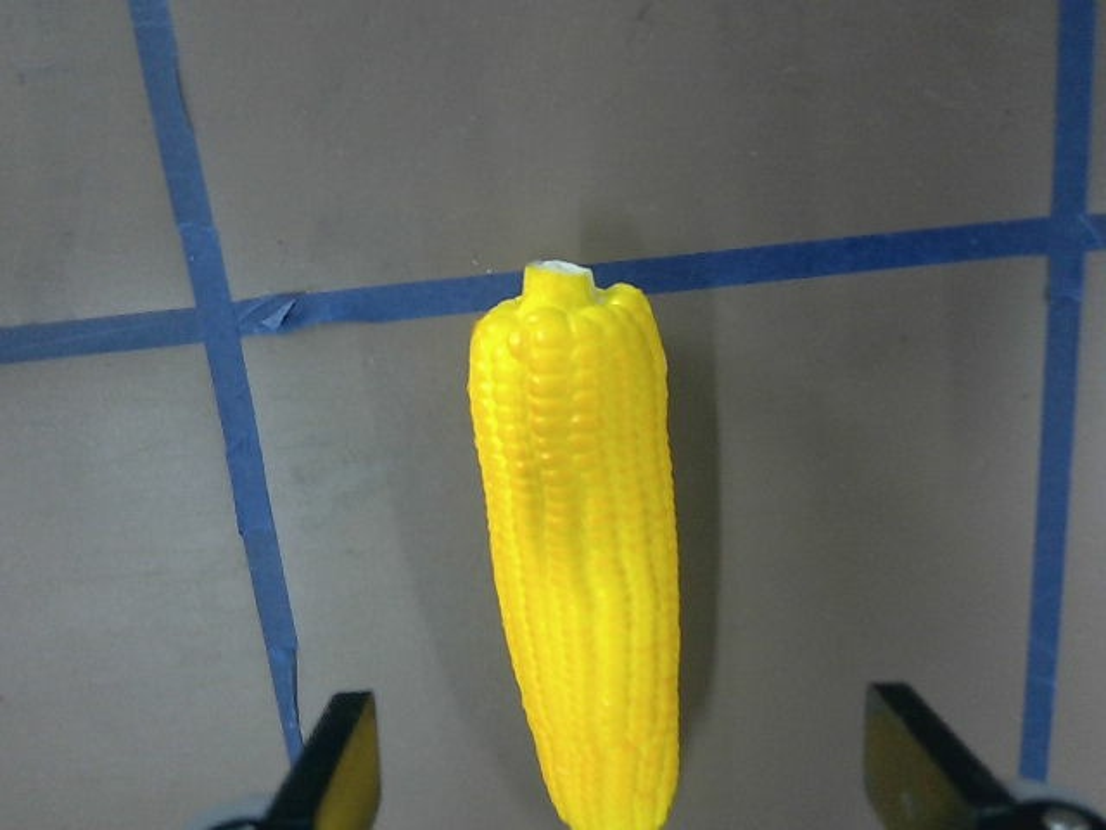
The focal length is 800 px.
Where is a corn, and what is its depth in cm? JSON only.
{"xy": [565, 362], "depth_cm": 17.9}
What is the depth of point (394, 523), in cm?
23.7
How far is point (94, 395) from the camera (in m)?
0.226
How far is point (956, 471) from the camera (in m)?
0.237
